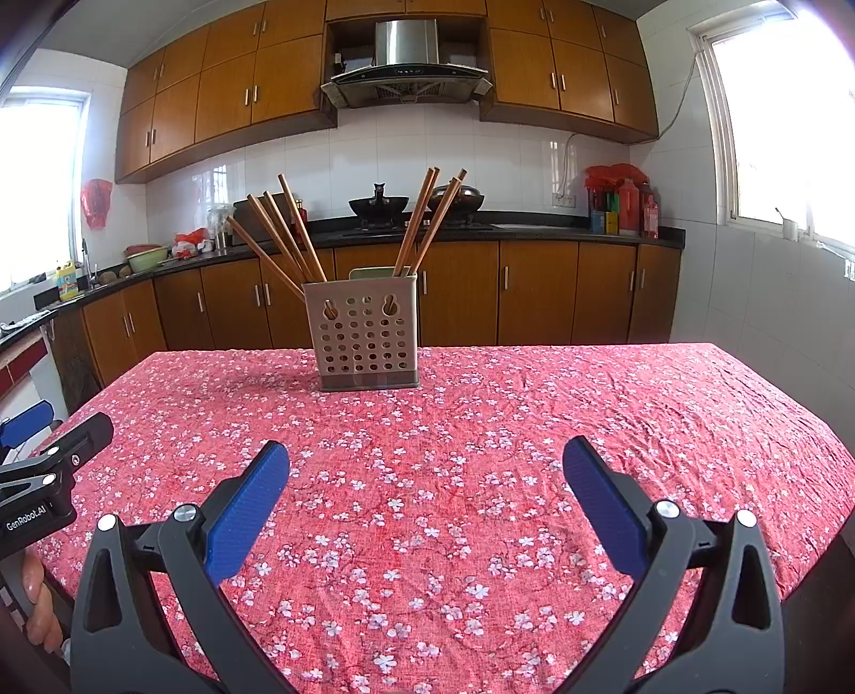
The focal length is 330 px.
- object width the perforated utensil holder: 13 centimeters
